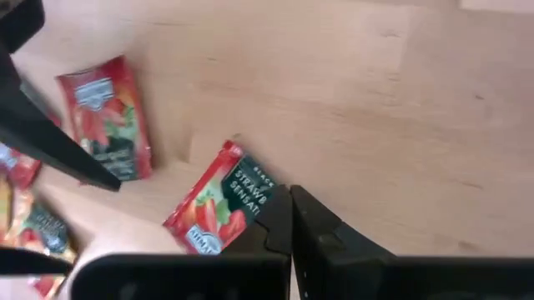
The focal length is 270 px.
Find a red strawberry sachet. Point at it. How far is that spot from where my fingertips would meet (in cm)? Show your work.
Where the fingertips would meet: pixel (292, 194), depth ≈ 10.9 cm
Red strawberry sachet: pixel (98, 87), depth ≈ 17.0 cm
Ahead = object depth − fingertip depth = 17.0 − 10.9 = 6.1 cm
Right of the fingertips ≈ -11.7 cm
Down from the fingertips ≈ -5.7 cm
Straight-line distance = √(ahead² + right² + down²) = √(6.1² + (-11.7)² + (-5.7)²) = 14.4 cm
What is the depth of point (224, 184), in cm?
15.2
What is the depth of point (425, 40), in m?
0.111
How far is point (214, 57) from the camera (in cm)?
14.4
